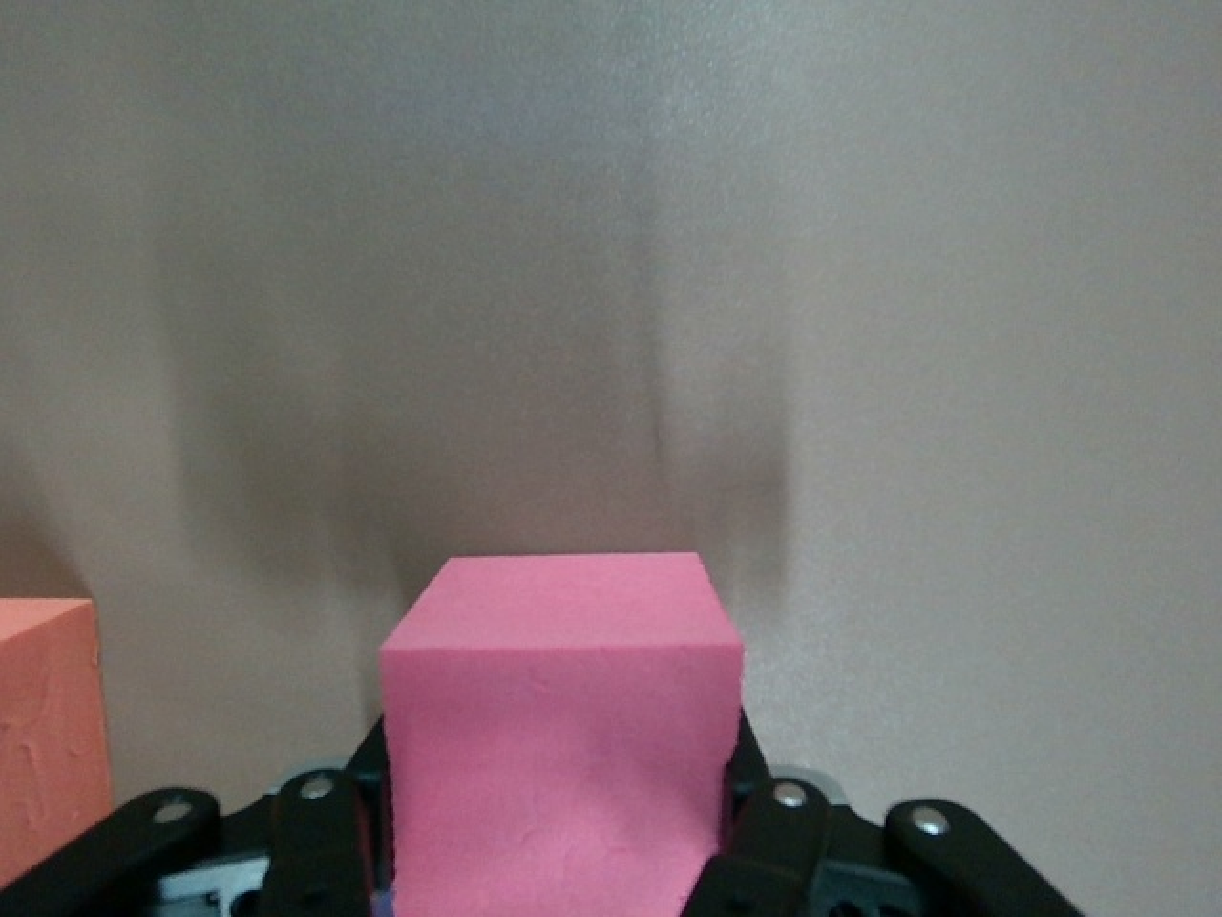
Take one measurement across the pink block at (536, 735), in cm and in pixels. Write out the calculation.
Real size ≈ 5.7 cm
Opposite edges: (388, 735), (736, 735)
Apparent size = 736 − 388 = 348 px
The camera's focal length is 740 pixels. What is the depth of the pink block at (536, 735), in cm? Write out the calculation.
Depth = focal length × real size ÷ apparent size = 740 × 5.7 ÷ 348 = 12.1 cm
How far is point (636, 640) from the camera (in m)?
0.120
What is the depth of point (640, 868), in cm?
12.5
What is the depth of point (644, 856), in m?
0.124
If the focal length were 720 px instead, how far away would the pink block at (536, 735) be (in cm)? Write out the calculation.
Depth = focal length × real size ÷ apparent size = 720 × 5.7 ÷ 348 = 11.8 cm
